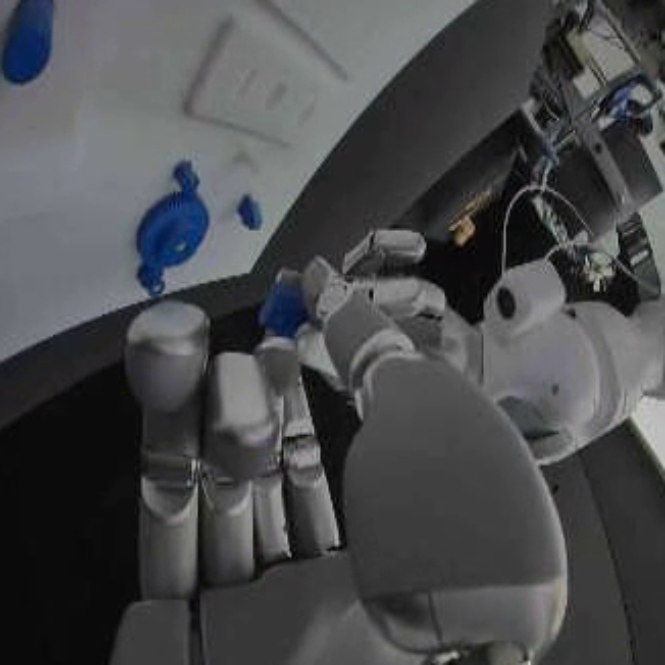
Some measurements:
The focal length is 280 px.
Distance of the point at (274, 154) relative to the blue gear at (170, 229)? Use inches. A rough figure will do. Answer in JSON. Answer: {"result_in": 4}
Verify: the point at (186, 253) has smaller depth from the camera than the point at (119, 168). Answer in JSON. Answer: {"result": false}
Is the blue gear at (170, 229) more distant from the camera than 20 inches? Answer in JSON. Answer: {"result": false}
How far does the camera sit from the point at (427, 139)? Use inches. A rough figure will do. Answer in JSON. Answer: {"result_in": 16}
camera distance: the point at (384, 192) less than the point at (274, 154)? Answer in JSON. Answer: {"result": false}
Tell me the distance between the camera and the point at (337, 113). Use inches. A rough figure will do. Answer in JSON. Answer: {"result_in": 9}
